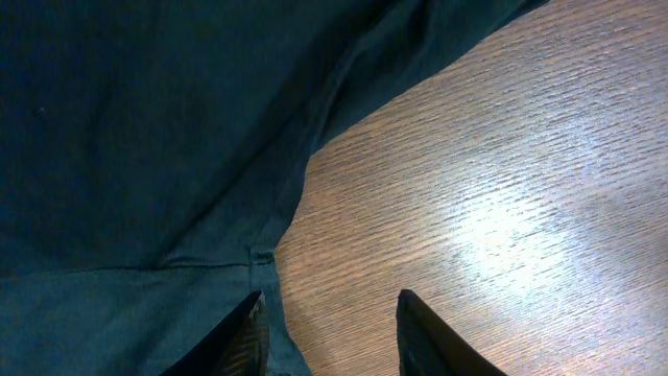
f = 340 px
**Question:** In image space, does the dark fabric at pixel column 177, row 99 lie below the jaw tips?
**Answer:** no

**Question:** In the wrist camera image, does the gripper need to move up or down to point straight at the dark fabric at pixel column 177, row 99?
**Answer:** up

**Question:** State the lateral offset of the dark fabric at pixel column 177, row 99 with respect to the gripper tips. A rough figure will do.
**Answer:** 5 cm to the left

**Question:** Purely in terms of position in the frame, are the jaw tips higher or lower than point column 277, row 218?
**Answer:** lower

